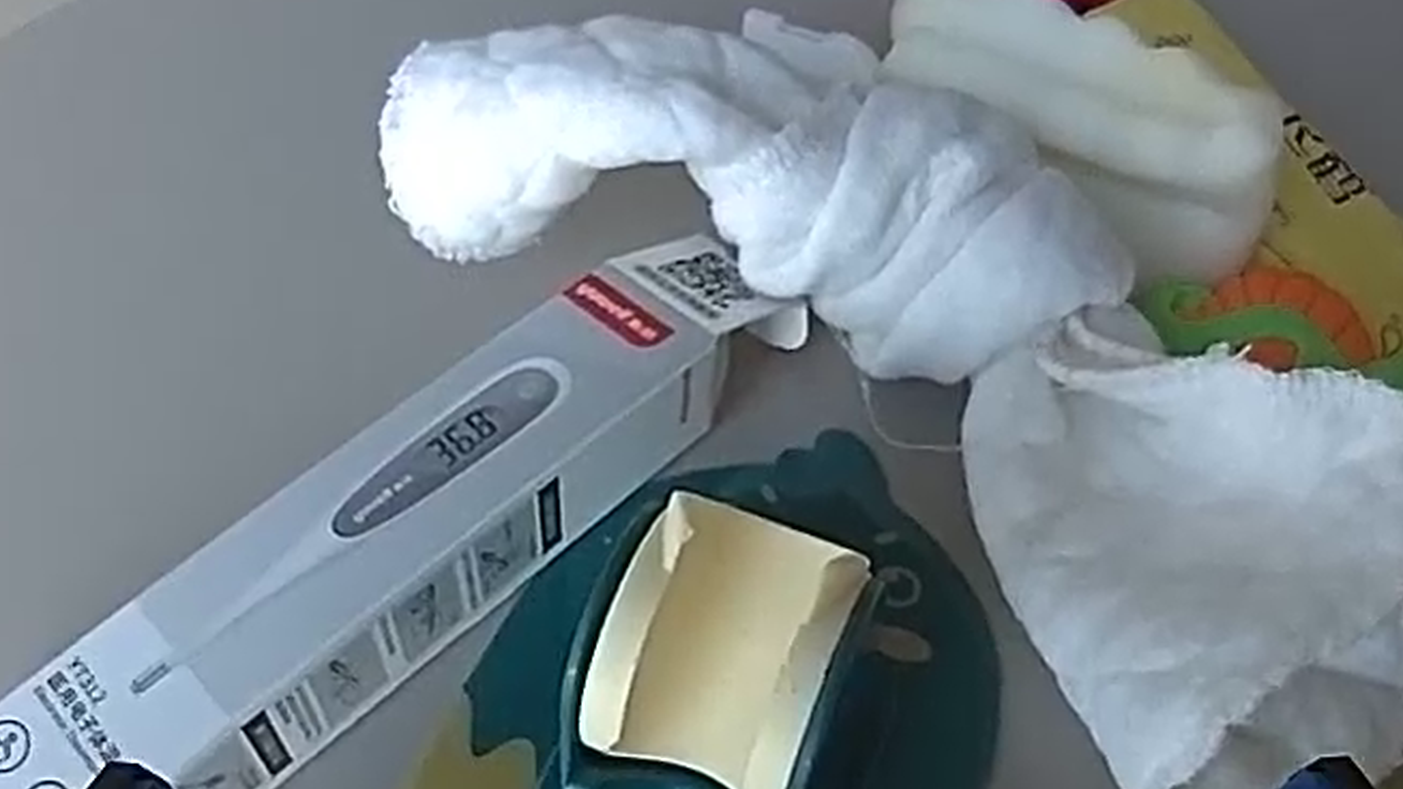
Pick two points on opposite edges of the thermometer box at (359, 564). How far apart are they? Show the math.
Real size ≈ 3.3 cm
Endpoints: (297, 480), (430, 659)
Size in the image = sqrt((430 - 297)^2 + (659 - 480)^2) = 223 px
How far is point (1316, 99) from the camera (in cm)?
30.5
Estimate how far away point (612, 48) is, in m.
0.208
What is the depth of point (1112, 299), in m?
0.206
